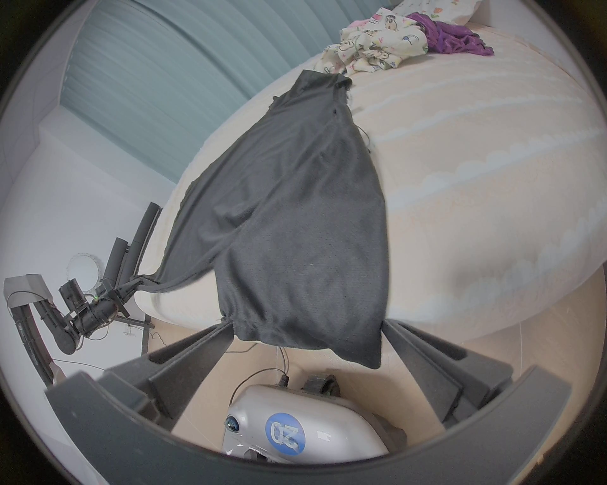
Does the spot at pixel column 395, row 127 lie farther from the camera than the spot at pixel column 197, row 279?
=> no
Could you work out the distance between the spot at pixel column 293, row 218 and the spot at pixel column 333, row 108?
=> approximately 19.6 cm
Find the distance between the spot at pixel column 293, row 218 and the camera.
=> approximately 13.9 cm
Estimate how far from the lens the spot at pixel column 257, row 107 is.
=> approximately 55.3 cm
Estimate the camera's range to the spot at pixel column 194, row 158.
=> approximately 105.3 cm
